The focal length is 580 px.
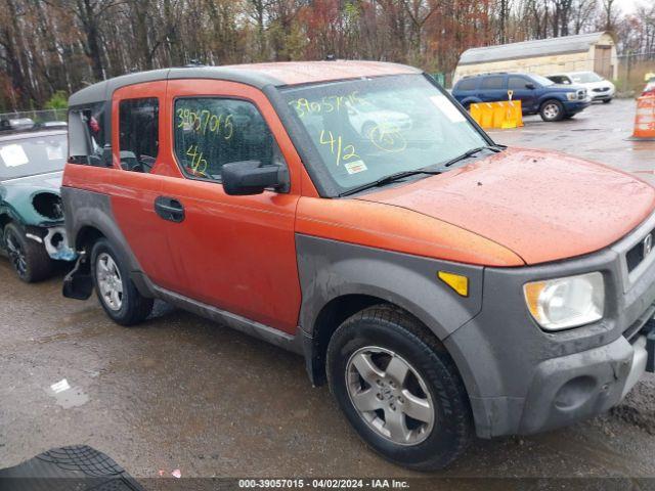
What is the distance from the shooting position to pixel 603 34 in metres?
34.7

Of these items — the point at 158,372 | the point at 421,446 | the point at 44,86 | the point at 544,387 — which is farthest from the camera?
the point at 44,86

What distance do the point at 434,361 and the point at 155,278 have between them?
244 centimetres

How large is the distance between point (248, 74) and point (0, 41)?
120 feet

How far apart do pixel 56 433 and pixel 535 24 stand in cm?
5843

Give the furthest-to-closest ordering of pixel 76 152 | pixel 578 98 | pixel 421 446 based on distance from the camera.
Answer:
1. pixel 578 98
2. pixel 76 152
3. pixel 421 446

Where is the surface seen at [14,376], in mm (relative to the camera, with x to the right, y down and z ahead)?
(-2282, 960, 4230)

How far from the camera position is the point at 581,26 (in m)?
55.0

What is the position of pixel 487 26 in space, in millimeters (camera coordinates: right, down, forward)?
(13209, -18105, 47812)

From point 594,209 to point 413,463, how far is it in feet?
4.80

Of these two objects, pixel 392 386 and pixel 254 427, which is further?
pixel 254 427

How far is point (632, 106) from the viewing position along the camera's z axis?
886 inches

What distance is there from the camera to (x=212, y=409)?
3578 millimetres

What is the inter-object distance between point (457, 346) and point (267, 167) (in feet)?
4.30

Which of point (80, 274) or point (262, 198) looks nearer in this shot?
point (262, 198)

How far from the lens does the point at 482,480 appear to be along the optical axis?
2775mm

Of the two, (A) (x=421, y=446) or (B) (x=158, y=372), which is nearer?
(A) (x=421, y=446)

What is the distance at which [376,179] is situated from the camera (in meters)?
3.04

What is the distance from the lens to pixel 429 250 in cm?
245

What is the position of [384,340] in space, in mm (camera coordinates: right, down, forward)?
(263, 438, 2680)

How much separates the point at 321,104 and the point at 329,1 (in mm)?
43466

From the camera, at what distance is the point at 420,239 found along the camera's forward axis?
248cm

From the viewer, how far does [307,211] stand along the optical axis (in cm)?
292
